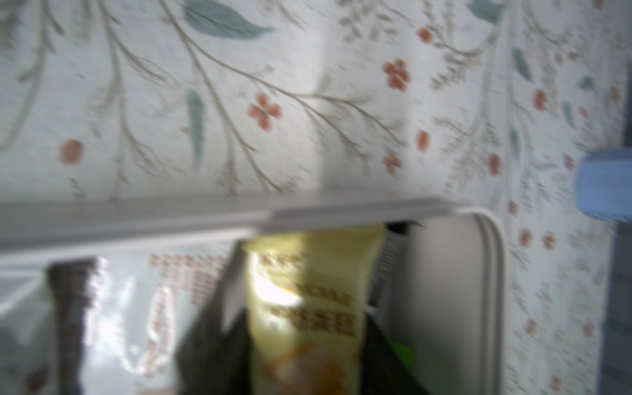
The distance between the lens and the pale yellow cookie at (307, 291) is 67 mm.
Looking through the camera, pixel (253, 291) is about 69 mm away.
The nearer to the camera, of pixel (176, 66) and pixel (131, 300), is pixel (131, 300).
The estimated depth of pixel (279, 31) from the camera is 102 mm.
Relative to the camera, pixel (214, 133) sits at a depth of 94 mm.
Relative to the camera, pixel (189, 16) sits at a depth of 88 mm.
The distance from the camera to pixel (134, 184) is 84 mm.
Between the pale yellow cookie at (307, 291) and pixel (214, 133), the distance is 70 mm.
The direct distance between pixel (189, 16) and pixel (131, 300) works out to 99 mm.
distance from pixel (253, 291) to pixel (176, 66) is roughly 85 mm
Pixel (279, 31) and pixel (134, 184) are 87 mm apart.
